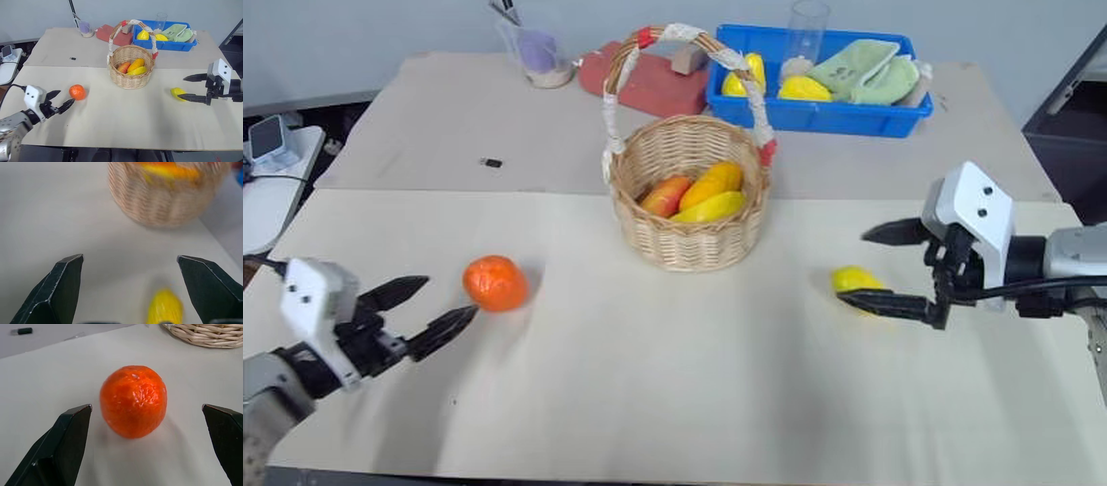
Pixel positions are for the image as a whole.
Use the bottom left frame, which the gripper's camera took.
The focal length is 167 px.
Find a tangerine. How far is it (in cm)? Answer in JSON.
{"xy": [133, 401], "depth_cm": 13.7}
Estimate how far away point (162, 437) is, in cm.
18.1
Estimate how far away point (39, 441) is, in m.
0.065
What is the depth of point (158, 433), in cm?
18.4
